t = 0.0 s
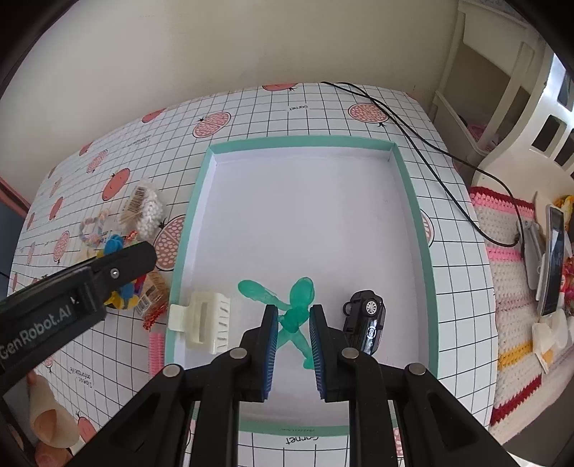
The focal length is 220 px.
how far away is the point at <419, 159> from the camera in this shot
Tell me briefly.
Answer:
About 35.4 cm.
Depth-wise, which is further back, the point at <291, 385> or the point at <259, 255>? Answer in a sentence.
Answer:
The more distant is the point at <259, 255>.
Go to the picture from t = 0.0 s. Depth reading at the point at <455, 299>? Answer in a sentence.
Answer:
The depth is 24.8 cm.
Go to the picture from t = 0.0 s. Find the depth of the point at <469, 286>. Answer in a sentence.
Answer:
I'd estimate 25.1 cm.
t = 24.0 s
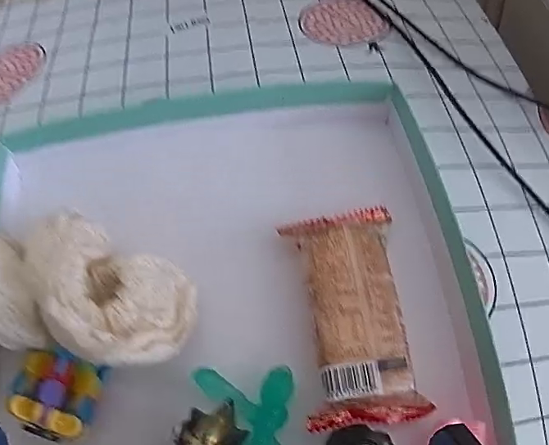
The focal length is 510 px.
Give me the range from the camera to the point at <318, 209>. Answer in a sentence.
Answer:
I'd estimate 31.8 cm.
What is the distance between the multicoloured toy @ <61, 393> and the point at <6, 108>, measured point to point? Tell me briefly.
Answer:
Estimated: 27.0 cm.
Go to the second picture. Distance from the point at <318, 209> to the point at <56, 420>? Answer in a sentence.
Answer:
It's about 19.7 cm.
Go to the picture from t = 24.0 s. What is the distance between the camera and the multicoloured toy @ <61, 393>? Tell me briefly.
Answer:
Maybe 21.8 cm.
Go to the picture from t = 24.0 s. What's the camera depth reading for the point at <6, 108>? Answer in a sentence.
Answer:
The depth is 37.7 cm.
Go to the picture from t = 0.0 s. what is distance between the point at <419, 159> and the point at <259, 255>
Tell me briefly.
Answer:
34.9 cm or so.
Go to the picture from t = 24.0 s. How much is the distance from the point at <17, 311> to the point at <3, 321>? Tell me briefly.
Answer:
Somewhere around 1.0 cm.
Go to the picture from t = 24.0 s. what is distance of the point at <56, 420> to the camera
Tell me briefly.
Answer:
Looks like 21.0 cm.
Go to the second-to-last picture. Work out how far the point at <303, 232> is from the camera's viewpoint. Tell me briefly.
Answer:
Roughly 30.2 cm from the viewpoint.
